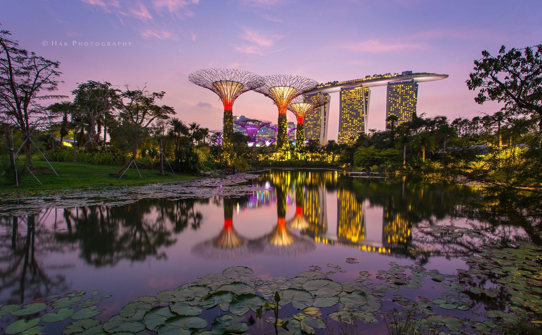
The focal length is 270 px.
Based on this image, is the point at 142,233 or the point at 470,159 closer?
the point at 470,159

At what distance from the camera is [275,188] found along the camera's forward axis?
17062mm

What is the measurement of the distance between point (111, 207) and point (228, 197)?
490 cm

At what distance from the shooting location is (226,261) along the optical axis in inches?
192

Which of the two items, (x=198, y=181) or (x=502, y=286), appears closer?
(x=502, y=286)

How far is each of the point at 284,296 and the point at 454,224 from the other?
6.59 m

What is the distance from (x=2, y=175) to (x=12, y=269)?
1232cm

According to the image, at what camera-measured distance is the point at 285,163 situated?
195ft

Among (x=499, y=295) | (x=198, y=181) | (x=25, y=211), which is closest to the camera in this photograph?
(x=499, y=295)

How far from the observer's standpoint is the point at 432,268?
4.45 meters

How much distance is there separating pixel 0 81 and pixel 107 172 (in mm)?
7402

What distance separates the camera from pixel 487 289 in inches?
143

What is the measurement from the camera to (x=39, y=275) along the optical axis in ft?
13.6

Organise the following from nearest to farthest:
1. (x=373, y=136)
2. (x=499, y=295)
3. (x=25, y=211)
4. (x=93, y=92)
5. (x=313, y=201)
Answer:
(x=499, y=295)
(x=25, y=211)
(x=313, y=201)
(x=93, y=92)
(x=373, y=136)

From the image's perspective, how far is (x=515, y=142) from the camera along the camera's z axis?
496 cm

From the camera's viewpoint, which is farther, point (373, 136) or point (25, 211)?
point (373, 136)

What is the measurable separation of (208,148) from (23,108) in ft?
77.5

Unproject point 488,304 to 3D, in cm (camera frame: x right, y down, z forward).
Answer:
(265, 166, 324)

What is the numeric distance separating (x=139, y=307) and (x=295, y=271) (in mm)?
2316

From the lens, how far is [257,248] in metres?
5.63

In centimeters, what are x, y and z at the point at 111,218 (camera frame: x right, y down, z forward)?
(-470, 149, 786)

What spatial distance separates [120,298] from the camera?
3443 mm

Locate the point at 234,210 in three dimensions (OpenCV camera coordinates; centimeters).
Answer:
(-132, 158, 973)
